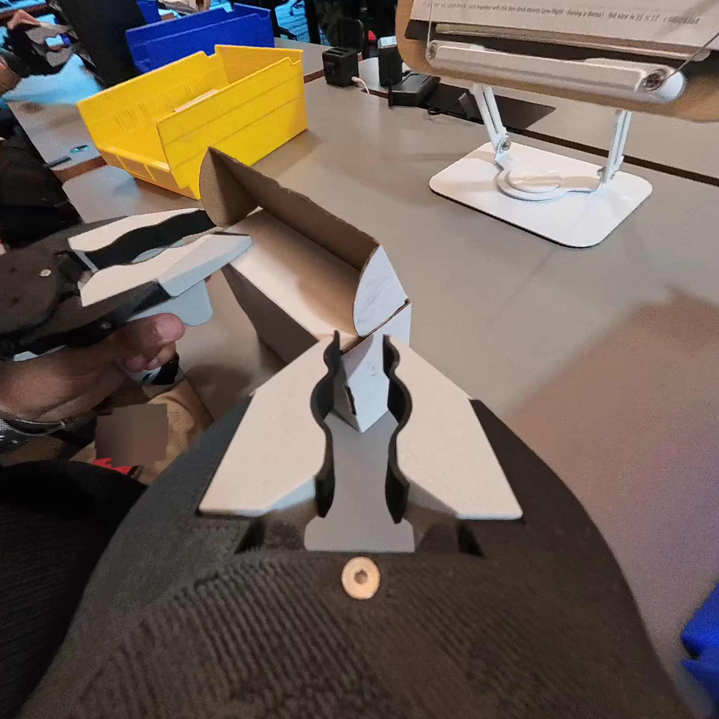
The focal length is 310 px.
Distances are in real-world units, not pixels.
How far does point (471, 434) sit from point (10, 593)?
0.261 metres

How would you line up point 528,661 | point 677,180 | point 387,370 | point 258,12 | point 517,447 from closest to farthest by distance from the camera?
1. point 528,661
2. point 517,447
3. point 387,370
4. point 677,180
5. point 258,12

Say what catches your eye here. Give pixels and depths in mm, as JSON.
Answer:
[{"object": "yellow bin", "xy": [201, 109], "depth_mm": 415}]

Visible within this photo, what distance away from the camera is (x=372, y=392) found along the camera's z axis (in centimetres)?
20.6

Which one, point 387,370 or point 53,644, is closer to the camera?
point 387,370

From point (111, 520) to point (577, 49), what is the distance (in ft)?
1.676

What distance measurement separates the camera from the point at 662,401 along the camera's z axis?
22.7cm

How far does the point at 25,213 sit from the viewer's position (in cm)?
76.4

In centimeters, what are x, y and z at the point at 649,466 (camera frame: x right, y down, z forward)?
(19.4, 7.1, 20.4)

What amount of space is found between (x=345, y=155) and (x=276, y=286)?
0.425 metres

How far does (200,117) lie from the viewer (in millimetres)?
420

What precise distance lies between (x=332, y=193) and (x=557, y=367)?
36.7cm

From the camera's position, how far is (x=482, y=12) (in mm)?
267

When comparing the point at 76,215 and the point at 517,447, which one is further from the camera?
the point at 76,215

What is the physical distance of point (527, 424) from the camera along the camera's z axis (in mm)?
229

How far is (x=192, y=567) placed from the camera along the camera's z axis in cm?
5.4

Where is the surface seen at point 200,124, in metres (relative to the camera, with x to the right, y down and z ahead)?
(-0.213, -0.316, 0.424)

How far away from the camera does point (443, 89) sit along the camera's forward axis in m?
0.609
